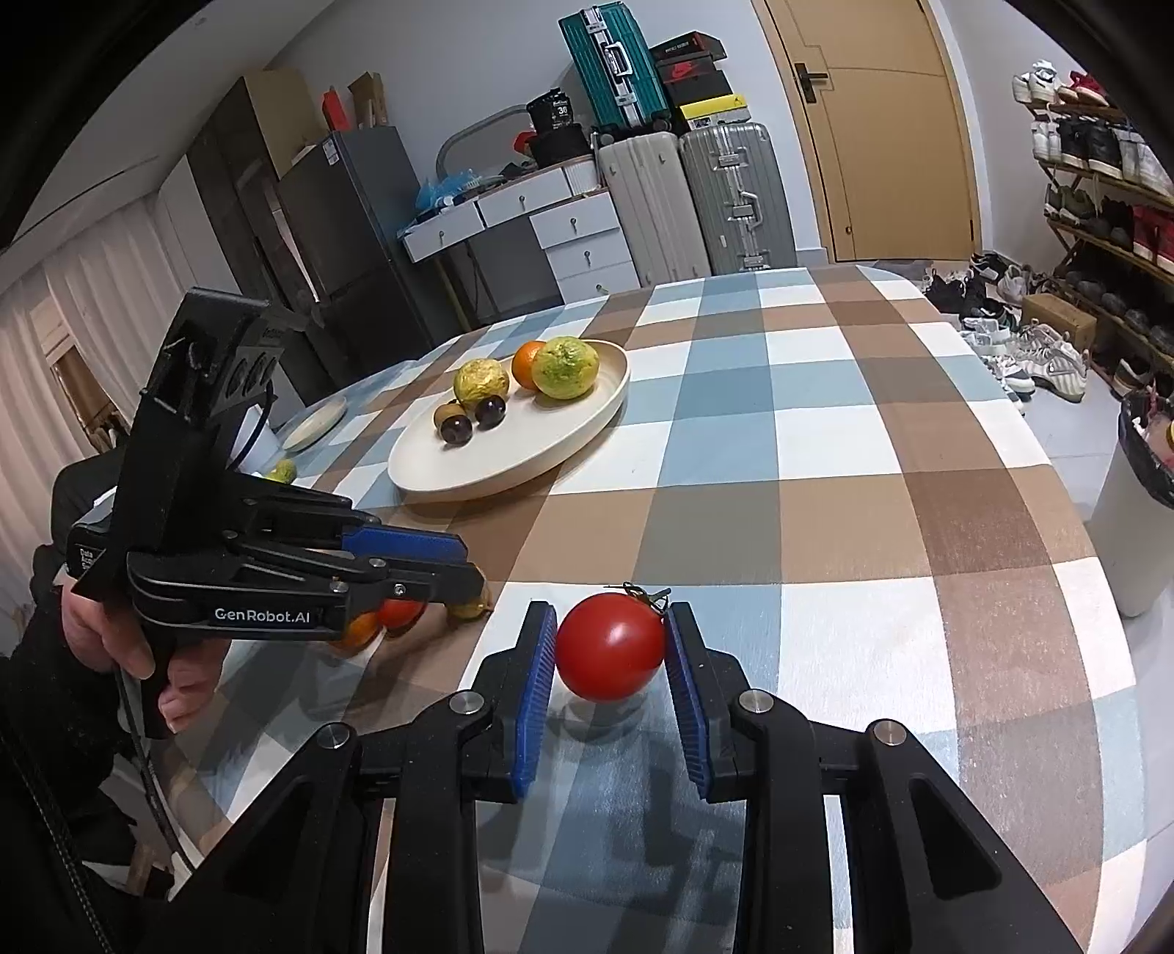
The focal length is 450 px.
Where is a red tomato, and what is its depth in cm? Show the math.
Pixel: (609, 643)
Edges: (609, 592), (609, 701)
Size in pixels = 701 − 592 = 109 px
Actual size ≈ 3.0 cm
Depth = focal length × actual size / size in pixels = 450 × 3.0 / 109 = 12.4 cm
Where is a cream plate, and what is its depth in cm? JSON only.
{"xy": [328, 415], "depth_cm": 89.6}
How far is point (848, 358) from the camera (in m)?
0.28
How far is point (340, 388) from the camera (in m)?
2.42
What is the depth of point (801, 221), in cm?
170.9
